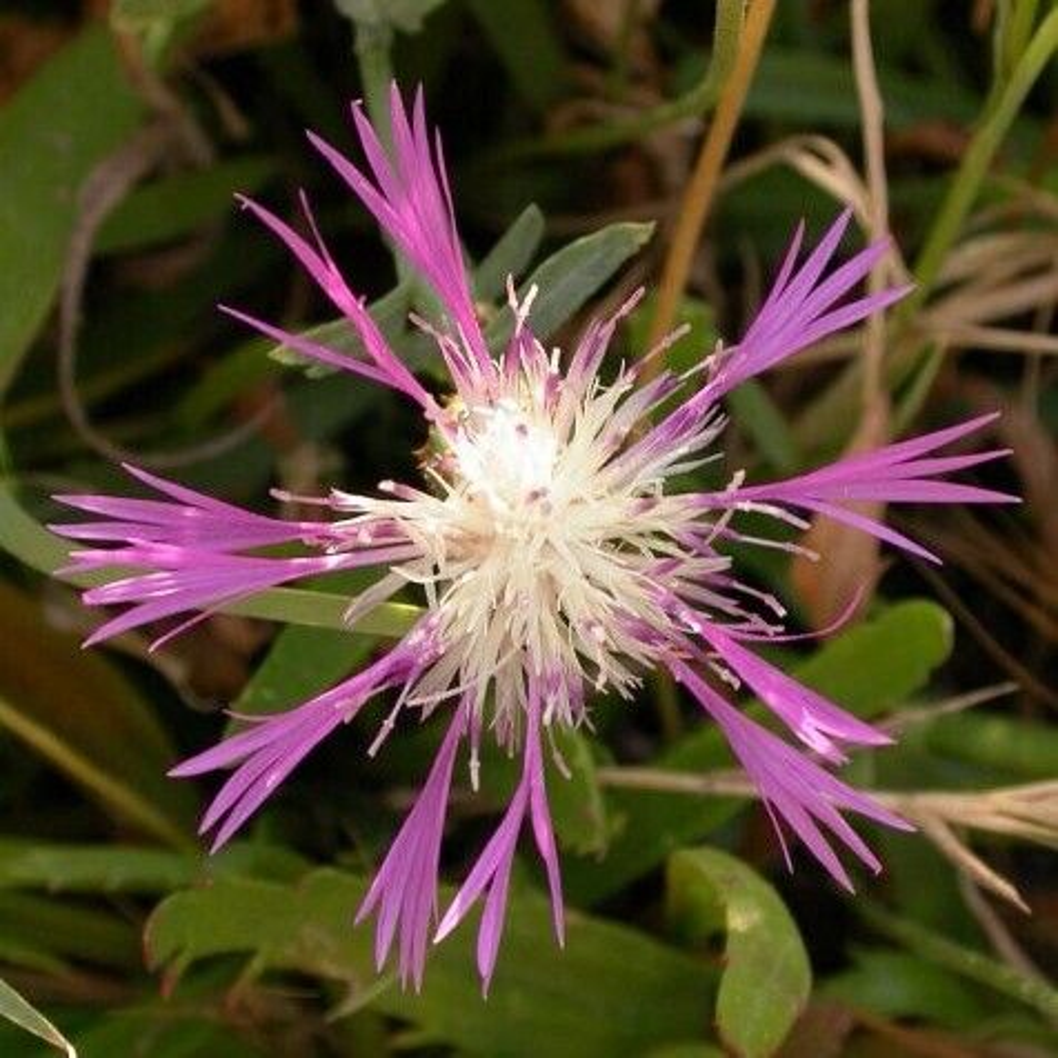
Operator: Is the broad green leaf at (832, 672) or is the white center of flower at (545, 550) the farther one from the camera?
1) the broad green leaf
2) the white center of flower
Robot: 1
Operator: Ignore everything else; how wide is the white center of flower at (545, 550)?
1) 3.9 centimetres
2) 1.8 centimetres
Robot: 2
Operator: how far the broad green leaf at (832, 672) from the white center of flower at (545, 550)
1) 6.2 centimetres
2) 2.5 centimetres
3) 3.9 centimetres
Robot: 3
